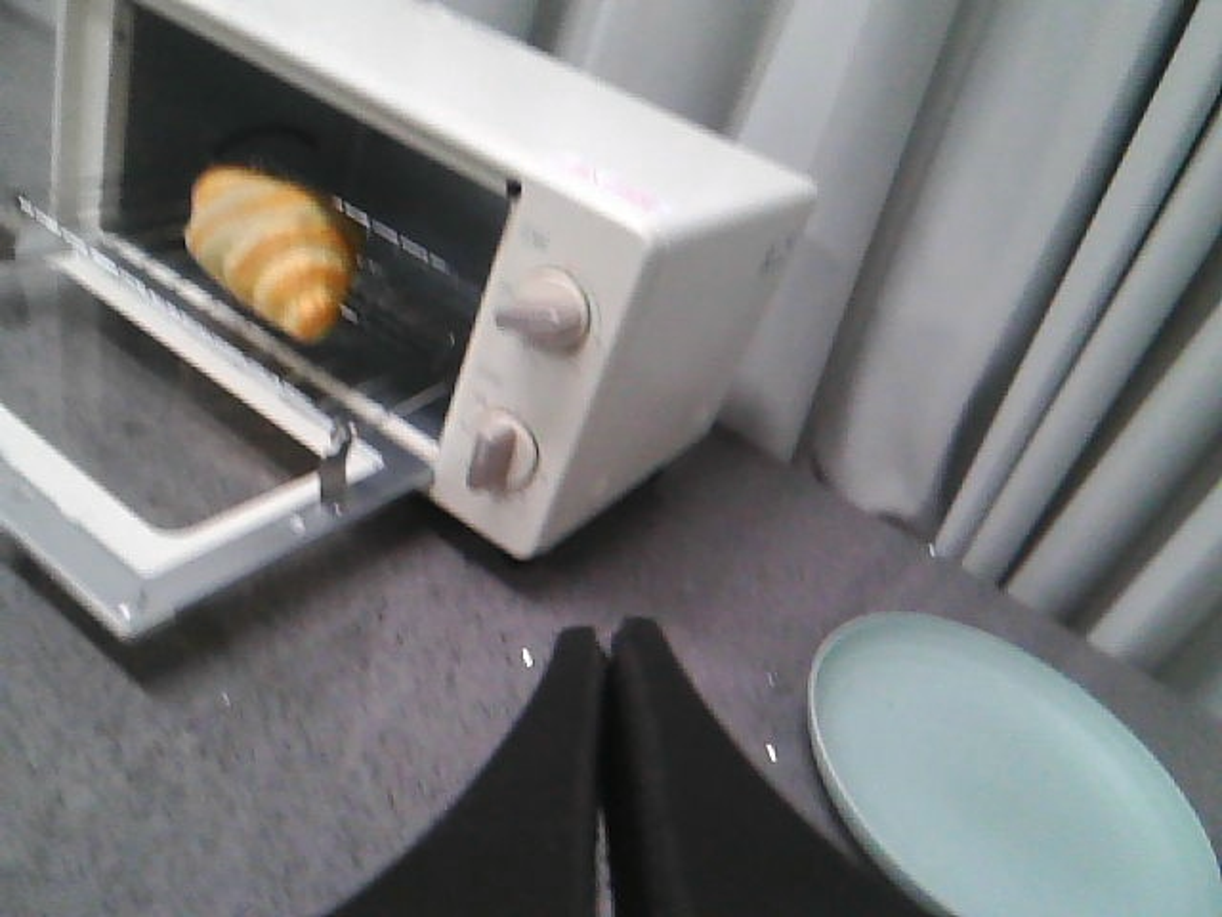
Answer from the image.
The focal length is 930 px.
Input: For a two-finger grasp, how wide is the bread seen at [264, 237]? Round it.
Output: Something like 7cm.
